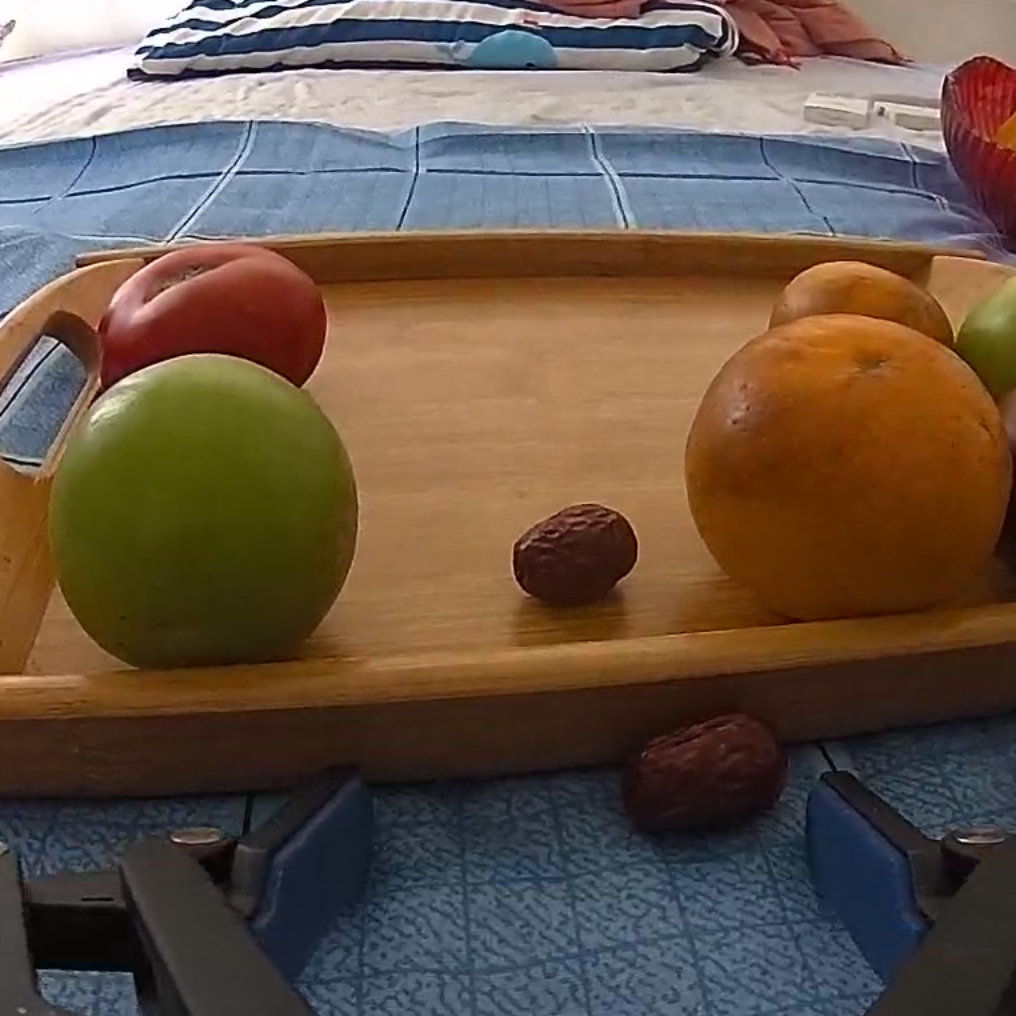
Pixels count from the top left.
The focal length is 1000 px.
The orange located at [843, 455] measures 6.6 cm across.
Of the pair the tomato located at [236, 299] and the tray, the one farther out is the tray.
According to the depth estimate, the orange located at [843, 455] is 18.0 cm from the camera.
